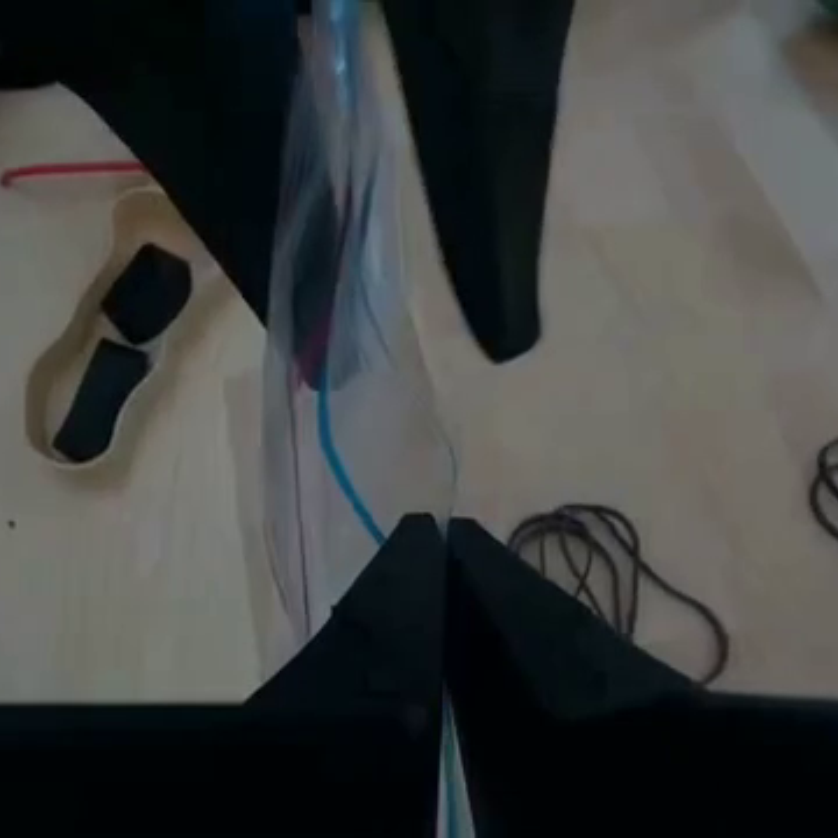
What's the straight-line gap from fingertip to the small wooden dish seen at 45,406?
25.8 cm.
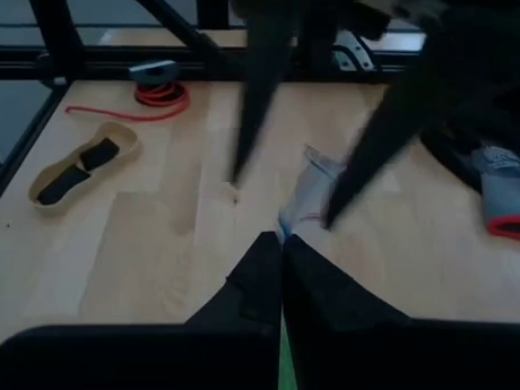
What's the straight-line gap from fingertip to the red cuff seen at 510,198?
35.6 cm.
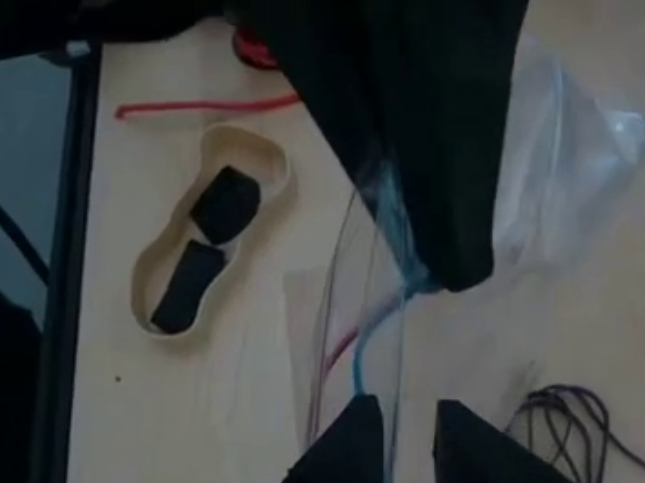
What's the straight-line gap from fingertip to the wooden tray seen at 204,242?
25.1 cm.
